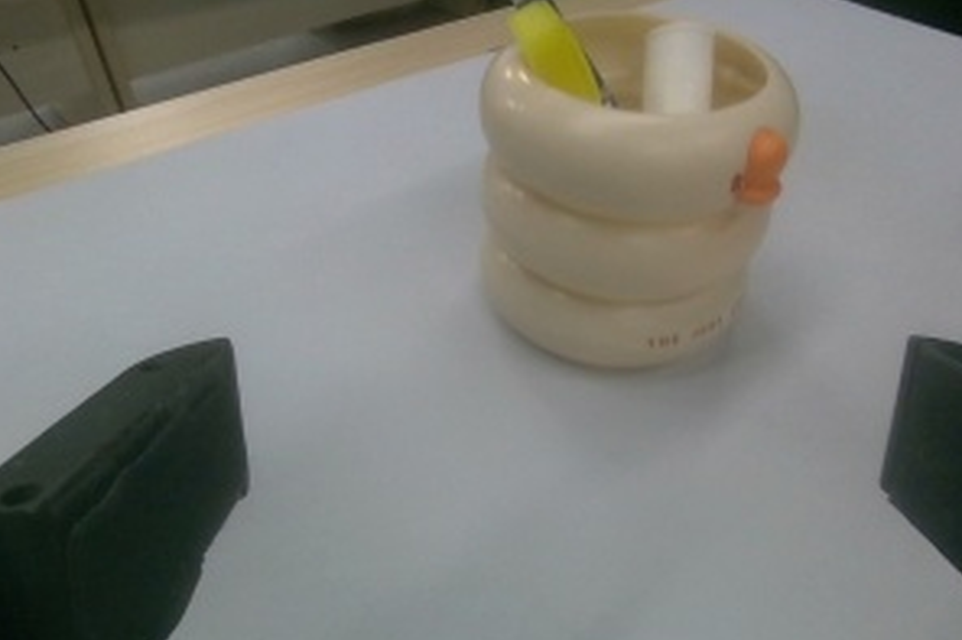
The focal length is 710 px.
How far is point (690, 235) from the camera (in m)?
0.21
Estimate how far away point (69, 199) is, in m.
0.33
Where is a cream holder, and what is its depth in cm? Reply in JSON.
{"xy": [638, 190], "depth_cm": 20.0}
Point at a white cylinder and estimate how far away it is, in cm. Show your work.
Position in the image: (680, 66)
Endpoints: (645, 66), (710, 66)
Apparent span = 710 − 645 = 65 px
Actual span ≈ 2.2 cm
Depth = focal length × actual span / apparent span = 710 × 2.2 / 65 = 24.0 cm
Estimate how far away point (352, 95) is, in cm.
41.1
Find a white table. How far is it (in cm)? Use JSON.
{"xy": [294, 274], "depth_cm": 29.6}
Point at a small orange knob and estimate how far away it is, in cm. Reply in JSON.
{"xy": [762, 164], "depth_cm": 19.9}
